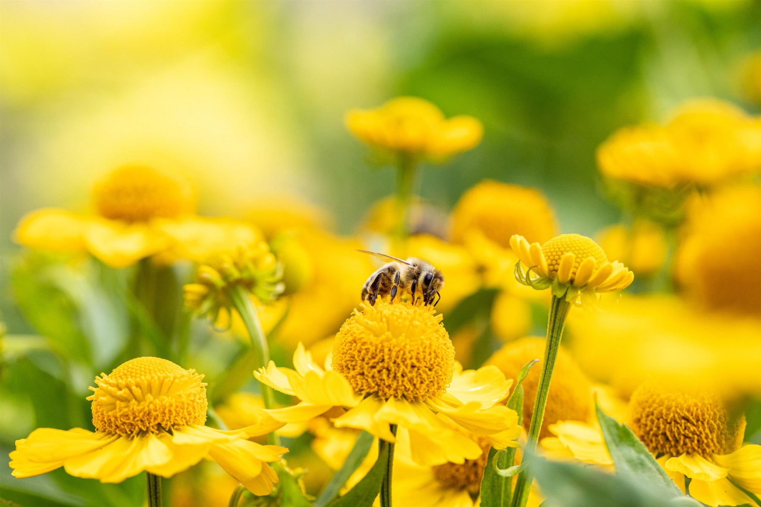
### Would you say the drooping petal located at <53, 449> lies more than 30 centimetres from where the camera is? Answer in JSON.
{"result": false}

### What's the depth of the green stem located at <256, 343> in this frame in cm? Answer in JSON.
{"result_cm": 18.5}

### How far from the camera would you say the spot at <616, 434> is in cm? Answer in JSON.
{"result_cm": 15.6}

